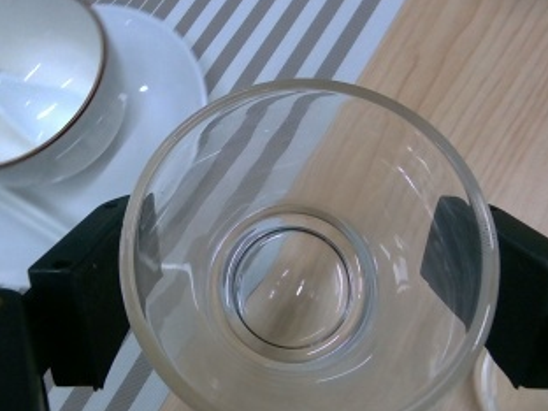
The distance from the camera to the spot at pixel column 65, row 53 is 22 centimeters.
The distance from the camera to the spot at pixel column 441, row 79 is 24 centimeters.
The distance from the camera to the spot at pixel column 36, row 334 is 6 centimeters.
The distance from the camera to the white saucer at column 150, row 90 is 25 centimeters.
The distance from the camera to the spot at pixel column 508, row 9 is 25 centimeters.
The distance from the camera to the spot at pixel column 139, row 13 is 26 centimeters.
